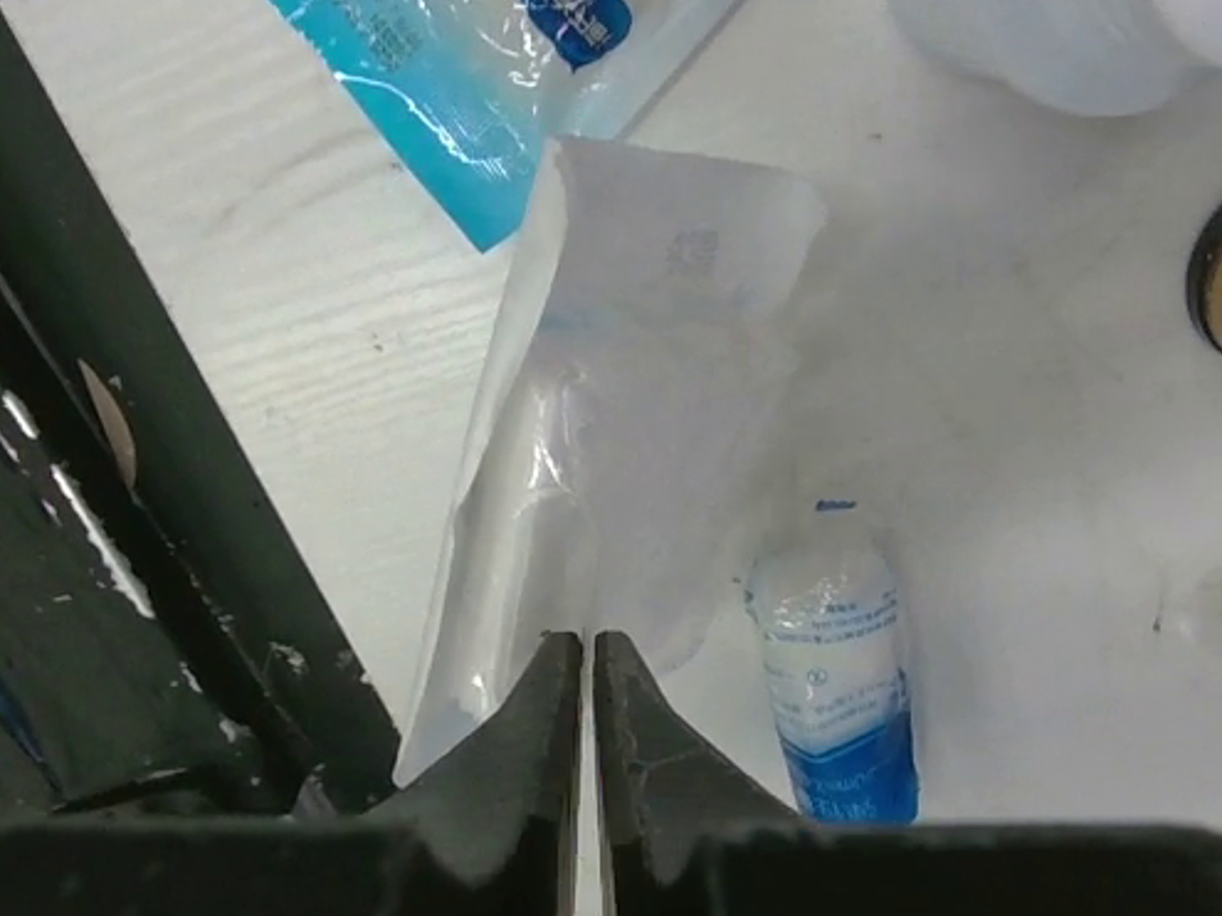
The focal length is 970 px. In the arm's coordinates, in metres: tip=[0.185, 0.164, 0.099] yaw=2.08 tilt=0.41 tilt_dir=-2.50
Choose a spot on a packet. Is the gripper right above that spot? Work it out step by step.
Packet: pixel (477, 50)
Where the gripper would land: (610, 437)
Offset right in the image ≈ -0.026 m
Offset up in the image ≈ 0.082 m
Image right, in the arm's axes = (cos(yaw), sin(yaw)) = (cos(2.08), sin(2.08)) = (-0.487, 0.873)
Image up, in the arm's axes = (-sin(yaw), cos(yaw)) = (-0.873, -0.487)
Move = offset right × image right + offset up × image up = -0.026 × (-0.487, 0.873) + 0.082 × (-0.873, -0.487) = (-0.059, -0.063) m
Target = tip + move = (0.185, 0.164) + (-0.059, -0.063) = (0.126, 0.101) m
Distance to move = √((-0.059)² + (-0.063)²) = 0.086 m
Lined up (within 0.02 m)? 0.086 ≥ 0.02, so no
